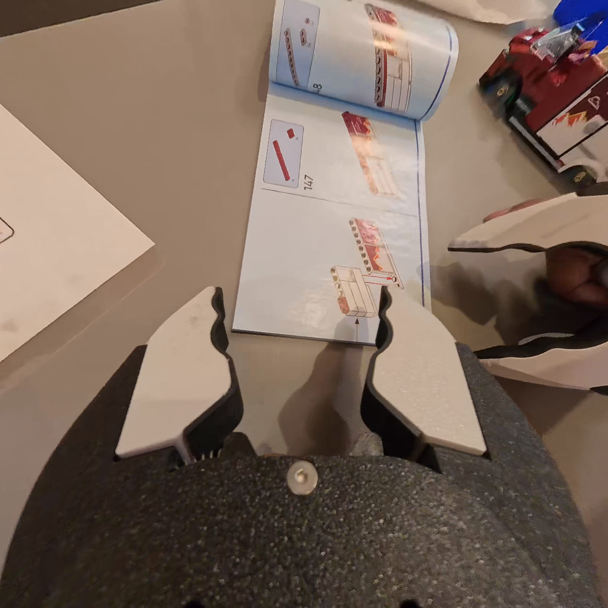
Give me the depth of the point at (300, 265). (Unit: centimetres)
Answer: 16.4 centimetres
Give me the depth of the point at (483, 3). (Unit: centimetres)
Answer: 26.0 centimetres
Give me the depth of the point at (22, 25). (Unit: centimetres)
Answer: 17.0 centimetres
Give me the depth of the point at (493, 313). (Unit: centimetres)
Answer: 18.6 centimetres
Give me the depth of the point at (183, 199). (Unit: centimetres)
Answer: 16.3 centimetres
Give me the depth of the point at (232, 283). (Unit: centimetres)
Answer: 15.6 centimetres
